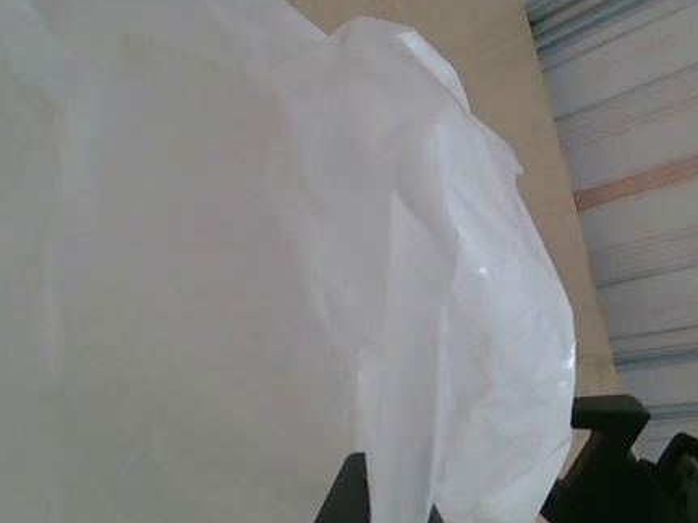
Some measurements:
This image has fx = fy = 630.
From the lens, the spot at pixel (671,391) is about 0.788 m away.
When the spot at pixel (535,70) and the spot at pixel (136,284) are compared by distance to the camera, the closer is the spot at pixel (136,284).
Comparing how far the spot at pixel (235,89) and the spot at pixel (494,4) are from the camera, the nearer is the spot at pixel (235,89).
The spot at pixel (149,434) is at a depth of 0.312 m.
The depth of the spot at pixel (174,104) is 0.370 m.
